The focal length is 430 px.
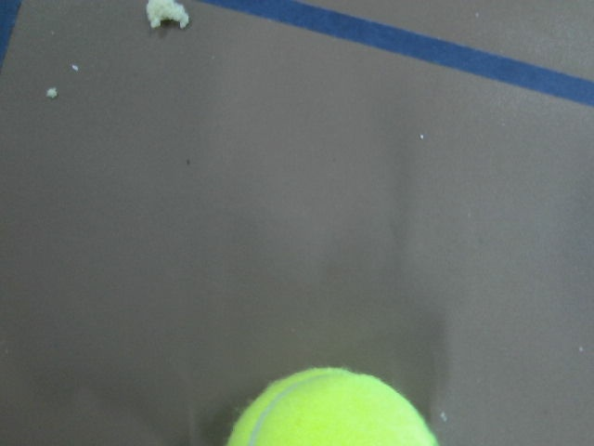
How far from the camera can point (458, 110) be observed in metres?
0.166

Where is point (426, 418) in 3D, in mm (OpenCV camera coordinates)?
(47, 71, 159)

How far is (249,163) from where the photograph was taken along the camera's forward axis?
16.4 cm

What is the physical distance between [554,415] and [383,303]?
76mm

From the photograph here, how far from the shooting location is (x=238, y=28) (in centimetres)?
16.7

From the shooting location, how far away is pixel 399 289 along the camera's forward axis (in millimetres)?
161

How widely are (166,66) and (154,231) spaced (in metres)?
0.064

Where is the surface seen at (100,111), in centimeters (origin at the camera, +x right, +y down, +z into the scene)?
(-7.5, -4.3, 16.4)

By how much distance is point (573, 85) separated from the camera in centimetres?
16.7

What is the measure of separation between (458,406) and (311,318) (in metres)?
0.063

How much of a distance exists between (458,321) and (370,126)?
80 mm

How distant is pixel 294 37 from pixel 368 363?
0.127m

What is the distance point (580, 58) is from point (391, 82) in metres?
0.075

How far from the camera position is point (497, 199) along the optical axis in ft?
0.538

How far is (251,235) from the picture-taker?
16.2 cm

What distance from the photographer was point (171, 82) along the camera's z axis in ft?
0.543

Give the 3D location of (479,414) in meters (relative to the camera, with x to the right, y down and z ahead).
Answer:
(0.067, 0.070, 0.159)

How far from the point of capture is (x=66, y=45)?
0.166m
